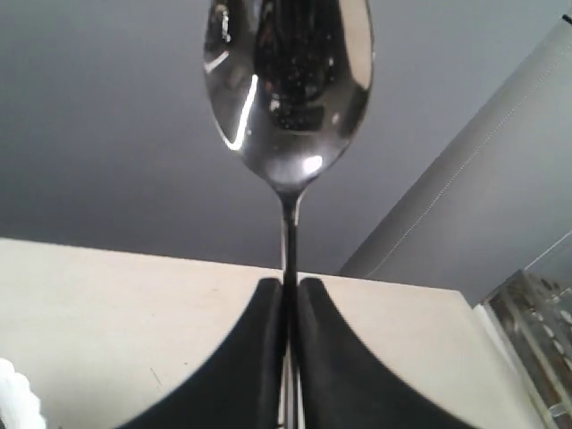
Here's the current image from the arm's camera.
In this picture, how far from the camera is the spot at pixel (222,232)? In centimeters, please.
That's 91 cm.
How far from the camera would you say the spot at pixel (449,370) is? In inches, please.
Depth: 22 in.
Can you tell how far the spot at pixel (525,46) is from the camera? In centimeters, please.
Roughly 76 cm from the viewpoint.
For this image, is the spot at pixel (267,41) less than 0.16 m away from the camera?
Yes
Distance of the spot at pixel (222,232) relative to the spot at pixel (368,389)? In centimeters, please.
About 85 cm apart.
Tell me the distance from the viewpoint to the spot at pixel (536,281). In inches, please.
Roughly 26 in.
